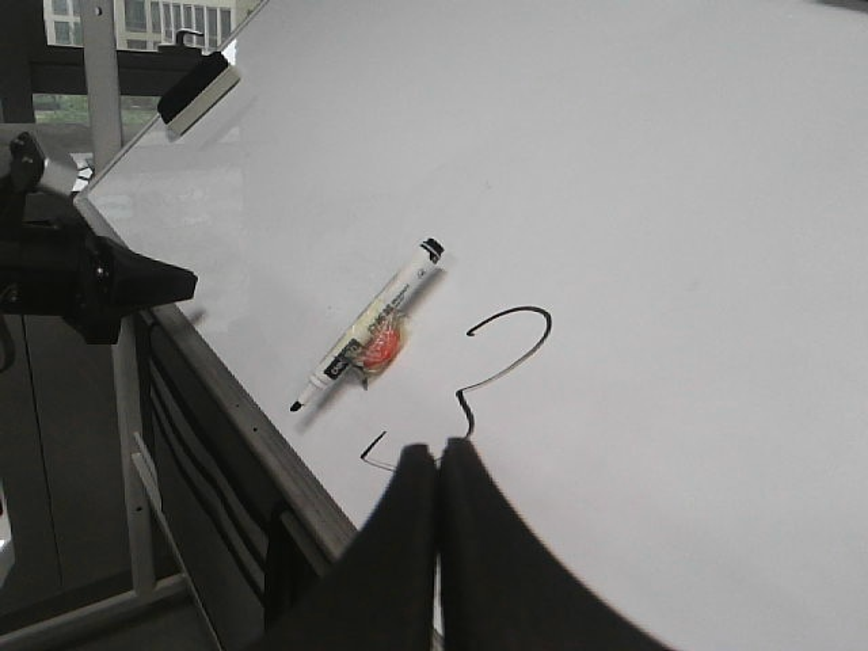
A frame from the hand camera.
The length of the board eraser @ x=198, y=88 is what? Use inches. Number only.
4.2
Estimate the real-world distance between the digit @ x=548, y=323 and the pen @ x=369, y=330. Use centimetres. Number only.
11.1
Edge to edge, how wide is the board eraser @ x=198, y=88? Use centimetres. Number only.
5.2
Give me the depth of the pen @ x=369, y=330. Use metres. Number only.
0.405
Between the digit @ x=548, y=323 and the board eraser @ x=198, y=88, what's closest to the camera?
digit
